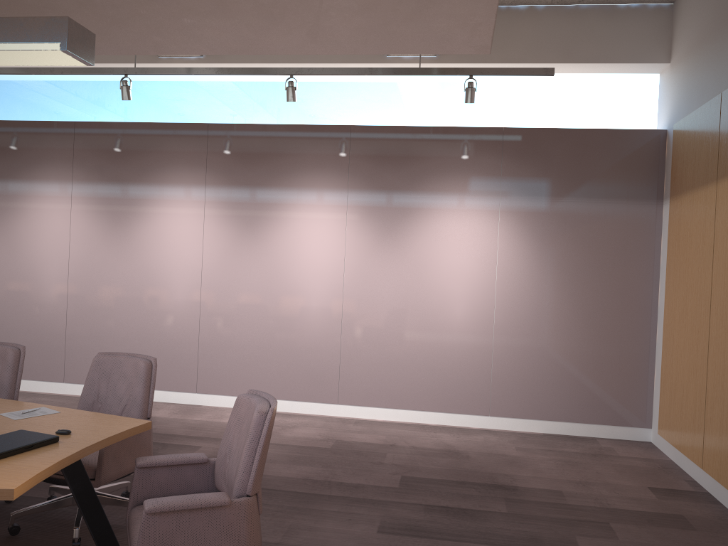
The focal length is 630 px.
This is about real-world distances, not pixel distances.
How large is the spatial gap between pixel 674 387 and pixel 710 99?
8.06ft

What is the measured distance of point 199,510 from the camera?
251 cm

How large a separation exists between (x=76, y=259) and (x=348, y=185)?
315cm

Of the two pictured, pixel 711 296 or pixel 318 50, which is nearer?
pixel 318 50

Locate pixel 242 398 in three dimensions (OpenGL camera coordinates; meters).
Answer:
(-0.58, -0.60, -2.99)

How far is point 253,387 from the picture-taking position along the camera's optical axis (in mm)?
6716

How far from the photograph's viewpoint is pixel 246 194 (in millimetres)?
6720

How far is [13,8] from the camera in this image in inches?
156

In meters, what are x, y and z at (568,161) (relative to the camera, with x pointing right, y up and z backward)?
(2.02, 1.10, -6.24)

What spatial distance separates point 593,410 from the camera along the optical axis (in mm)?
6216

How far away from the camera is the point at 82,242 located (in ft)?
22.9

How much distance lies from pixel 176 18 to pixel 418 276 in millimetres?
3435

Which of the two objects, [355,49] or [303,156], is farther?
[303,156]

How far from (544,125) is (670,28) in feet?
4.74

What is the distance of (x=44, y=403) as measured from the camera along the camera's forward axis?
6.56m

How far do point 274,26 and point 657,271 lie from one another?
169 inches

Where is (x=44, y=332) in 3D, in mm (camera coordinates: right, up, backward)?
(-3578, -665, -7058)

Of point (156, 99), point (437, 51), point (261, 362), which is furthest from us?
point (156, 99)

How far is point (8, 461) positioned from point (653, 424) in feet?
18.4

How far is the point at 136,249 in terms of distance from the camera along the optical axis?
6.90 meters

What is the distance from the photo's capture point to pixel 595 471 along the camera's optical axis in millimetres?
5120

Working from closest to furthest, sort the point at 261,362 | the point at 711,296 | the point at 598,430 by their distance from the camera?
the point at 711,296
the point at 598,430
the point at 261,362

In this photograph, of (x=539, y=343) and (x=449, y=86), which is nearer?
(x=539, y=343)
